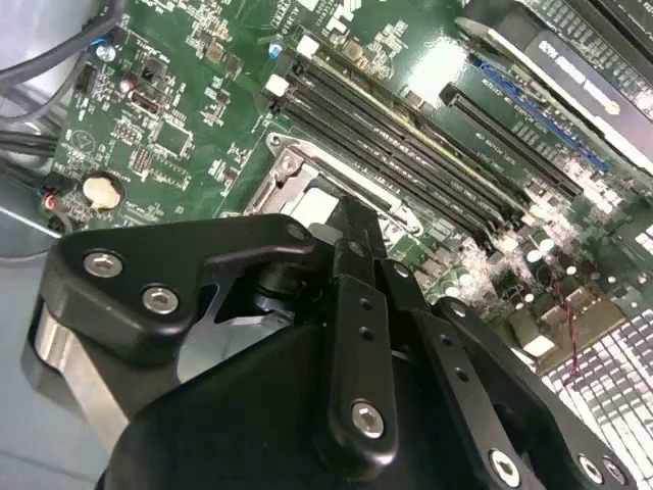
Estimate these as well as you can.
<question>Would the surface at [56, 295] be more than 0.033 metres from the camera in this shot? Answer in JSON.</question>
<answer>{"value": true}</answer>
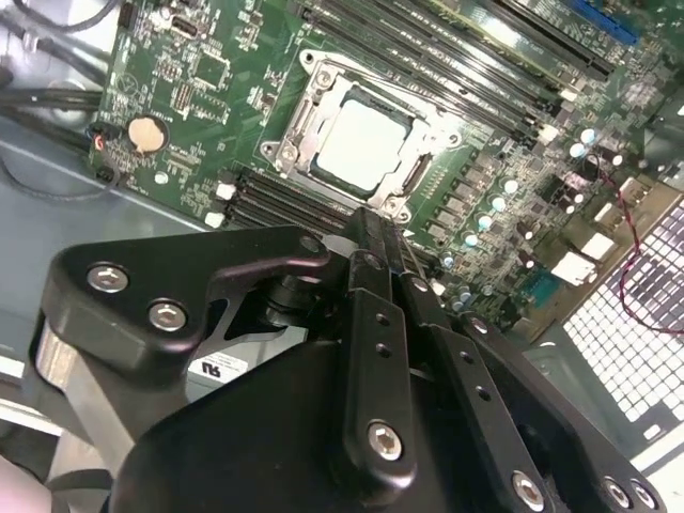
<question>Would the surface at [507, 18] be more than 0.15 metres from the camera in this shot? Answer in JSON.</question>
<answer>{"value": true}</answer>
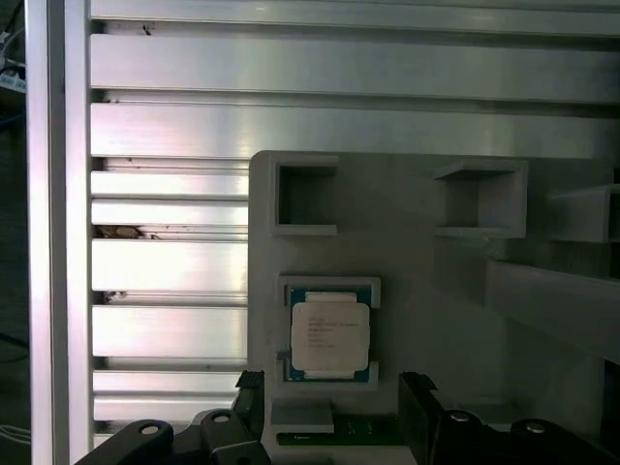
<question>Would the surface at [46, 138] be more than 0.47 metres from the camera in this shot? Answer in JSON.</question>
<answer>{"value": false}</answer>
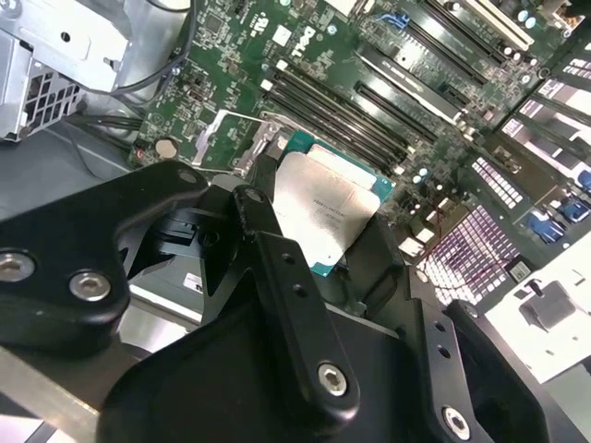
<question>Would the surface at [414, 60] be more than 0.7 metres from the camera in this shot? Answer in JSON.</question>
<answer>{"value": false}</answer>
